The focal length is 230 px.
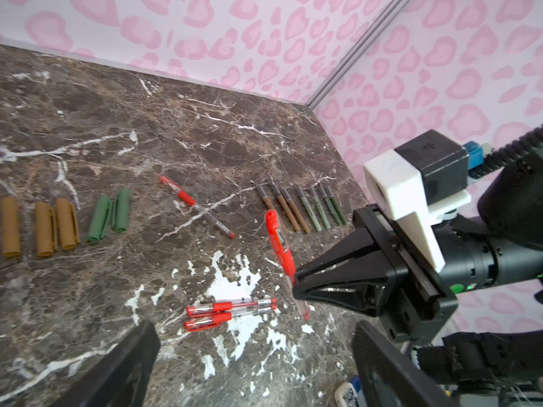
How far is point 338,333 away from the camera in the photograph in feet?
1.439

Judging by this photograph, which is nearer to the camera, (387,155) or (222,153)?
(387,155)

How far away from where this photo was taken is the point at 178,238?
1.082 ft

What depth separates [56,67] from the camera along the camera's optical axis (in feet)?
1.097

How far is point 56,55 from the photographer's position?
0.343 meters

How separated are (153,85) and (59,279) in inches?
14.68

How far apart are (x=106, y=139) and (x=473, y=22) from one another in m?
0.888

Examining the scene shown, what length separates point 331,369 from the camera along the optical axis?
0.391 meters

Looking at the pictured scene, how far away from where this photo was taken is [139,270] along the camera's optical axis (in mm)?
279

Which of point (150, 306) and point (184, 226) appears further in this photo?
point (184, 226)

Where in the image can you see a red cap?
(276,236)

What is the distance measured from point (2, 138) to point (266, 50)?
564 millimetres

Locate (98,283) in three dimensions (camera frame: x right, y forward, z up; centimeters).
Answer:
(-19.9, 24.7, -8.6)

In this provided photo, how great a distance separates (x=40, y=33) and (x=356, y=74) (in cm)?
84.3

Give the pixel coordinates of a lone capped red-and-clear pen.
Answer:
[196, 206]

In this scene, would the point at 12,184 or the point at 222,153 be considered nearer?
the point at 12,184

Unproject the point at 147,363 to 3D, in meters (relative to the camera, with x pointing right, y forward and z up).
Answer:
(-0.047, 0.083, -0.057)

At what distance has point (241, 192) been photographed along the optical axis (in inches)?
17.87

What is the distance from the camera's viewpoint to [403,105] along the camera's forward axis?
75.5cm
